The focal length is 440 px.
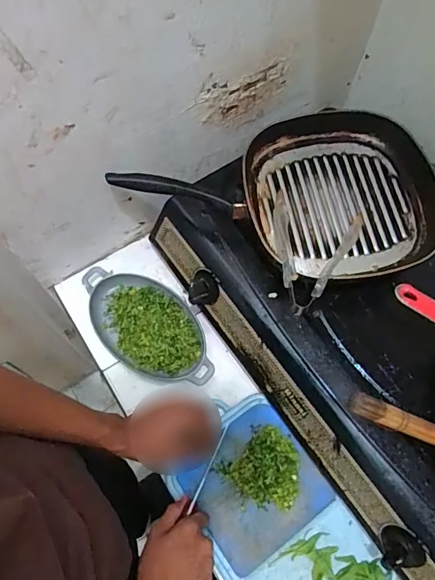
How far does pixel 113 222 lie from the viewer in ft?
2.252

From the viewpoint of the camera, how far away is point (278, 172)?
655 millimetres

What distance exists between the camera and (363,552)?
1.979 feet

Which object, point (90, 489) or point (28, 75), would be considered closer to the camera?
point (28, 75)

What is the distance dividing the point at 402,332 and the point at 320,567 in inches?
13.15

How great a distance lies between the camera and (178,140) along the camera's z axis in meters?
0.621

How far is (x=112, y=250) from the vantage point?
0.764 metres

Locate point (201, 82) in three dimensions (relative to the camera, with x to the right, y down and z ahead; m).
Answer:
(-0.020, -0.261, 0.555)

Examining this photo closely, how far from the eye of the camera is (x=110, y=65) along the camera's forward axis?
457mm

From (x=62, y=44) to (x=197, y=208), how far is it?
0.980ft

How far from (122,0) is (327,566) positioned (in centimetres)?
70.4

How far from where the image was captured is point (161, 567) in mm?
496

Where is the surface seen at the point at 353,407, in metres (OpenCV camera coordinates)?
(0.129, 0.112, 0.419)

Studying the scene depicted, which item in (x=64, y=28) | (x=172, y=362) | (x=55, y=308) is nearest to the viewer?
(x=64, y=28)

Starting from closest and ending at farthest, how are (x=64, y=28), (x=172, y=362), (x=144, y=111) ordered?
(x=64, y=28)
(x=144, y=111)
(x=172, y=362)

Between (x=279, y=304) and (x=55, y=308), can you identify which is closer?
(x=279, y=304)

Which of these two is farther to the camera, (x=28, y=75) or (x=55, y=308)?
(x=55, y=308)

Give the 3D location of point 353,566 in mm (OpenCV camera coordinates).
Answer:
(183, 372, 593)

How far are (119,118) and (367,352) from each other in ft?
1.421

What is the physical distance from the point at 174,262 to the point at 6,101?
33.5cm

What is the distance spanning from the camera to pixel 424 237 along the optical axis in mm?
615

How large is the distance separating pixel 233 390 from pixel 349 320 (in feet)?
0.713

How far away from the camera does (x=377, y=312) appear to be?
0.603 meters
